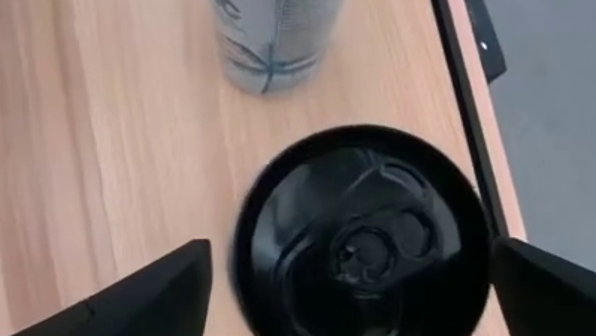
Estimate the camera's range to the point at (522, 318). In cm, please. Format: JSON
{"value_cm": 9.2}
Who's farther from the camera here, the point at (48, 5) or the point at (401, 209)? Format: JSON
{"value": "point at (48, 5)"}
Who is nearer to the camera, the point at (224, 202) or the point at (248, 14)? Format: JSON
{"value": "point at (248, 14)"}
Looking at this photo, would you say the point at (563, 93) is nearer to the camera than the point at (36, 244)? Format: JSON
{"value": false}
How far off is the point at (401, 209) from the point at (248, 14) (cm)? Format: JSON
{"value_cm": 10.5}
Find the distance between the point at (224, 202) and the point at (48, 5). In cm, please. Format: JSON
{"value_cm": 17.4}
